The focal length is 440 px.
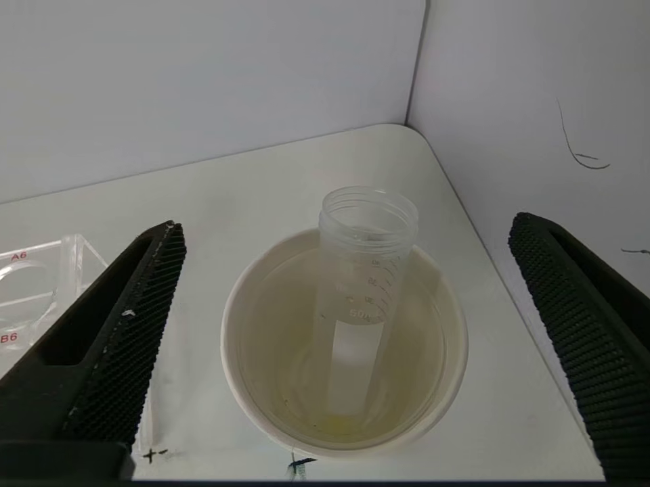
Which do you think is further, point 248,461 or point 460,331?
point 248,461

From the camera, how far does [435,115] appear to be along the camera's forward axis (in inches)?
11.03

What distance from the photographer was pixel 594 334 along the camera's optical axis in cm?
8.8

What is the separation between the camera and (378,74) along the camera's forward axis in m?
0.28

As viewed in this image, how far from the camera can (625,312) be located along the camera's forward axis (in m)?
0.09

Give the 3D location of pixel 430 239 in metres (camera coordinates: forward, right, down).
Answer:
(0.264, 0.062, -0.002)

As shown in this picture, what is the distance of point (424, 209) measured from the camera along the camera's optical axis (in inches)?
10.82

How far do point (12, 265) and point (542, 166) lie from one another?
0.740ft

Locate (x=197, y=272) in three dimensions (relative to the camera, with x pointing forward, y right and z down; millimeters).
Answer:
(253, -74, 17)

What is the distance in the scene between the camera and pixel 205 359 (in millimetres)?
226

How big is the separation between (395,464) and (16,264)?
186 mm

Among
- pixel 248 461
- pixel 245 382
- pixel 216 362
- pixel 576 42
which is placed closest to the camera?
pixel 245 382

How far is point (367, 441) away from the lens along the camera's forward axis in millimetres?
128

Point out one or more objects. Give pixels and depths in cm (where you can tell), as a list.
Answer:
- paper cup (229, 352): 13.5 cm
- empty clear tube (361, 291)

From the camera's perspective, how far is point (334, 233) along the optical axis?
15.5cm

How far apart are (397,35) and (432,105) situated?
4.8cm

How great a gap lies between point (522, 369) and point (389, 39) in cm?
19.7

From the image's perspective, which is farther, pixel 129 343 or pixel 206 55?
pixel 206 55
